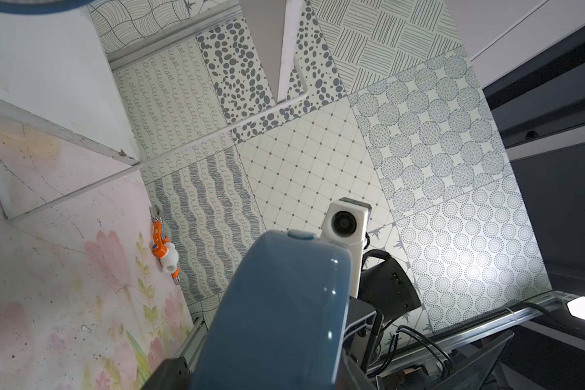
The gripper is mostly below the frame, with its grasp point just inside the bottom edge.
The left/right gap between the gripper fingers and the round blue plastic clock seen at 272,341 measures 0.5 cm right.
